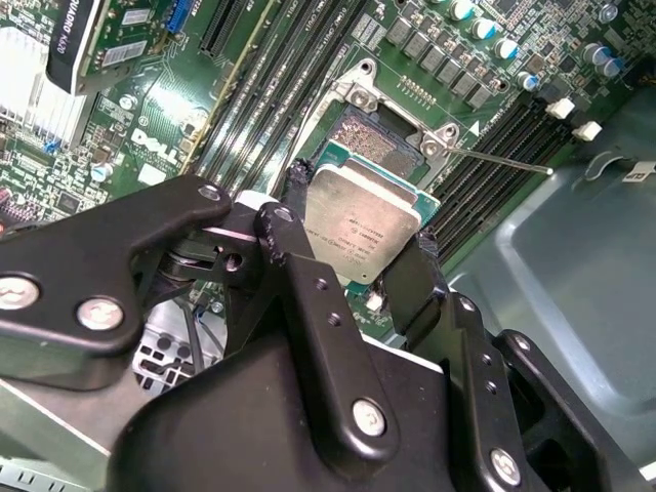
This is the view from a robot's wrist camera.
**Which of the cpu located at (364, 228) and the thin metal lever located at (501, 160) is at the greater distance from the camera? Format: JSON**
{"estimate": "thin metal lever"}

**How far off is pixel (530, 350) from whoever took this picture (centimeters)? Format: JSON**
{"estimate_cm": 11}

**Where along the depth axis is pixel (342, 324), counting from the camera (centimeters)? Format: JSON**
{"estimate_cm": 8}

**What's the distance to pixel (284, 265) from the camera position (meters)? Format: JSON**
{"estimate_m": 0.09}

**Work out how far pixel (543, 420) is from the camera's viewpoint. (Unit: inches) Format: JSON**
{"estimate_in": 4}

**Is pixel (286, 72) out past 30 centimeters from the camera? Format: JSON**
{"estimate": false}

